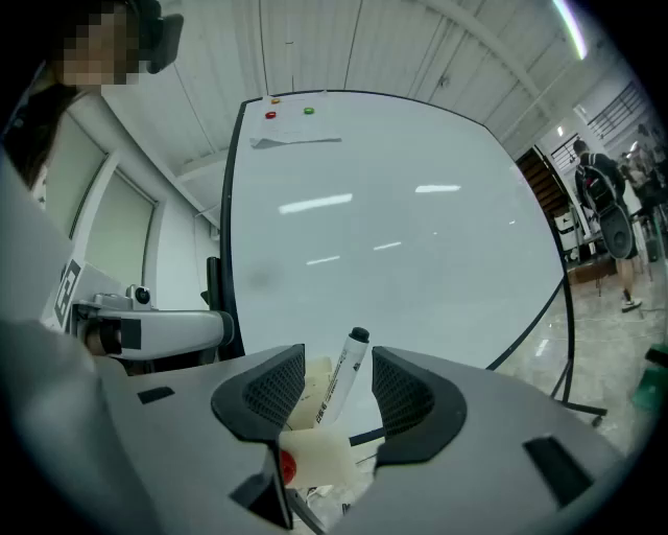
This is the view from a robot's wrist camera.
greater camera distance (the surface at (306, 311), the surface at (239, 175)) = surface at (239, 175)
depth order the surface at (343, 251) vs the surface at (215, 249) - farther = surface at (215, 249)
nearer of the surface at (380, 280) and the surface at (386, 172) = surface at (380, 280)
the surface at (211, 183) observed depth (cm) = 157.9
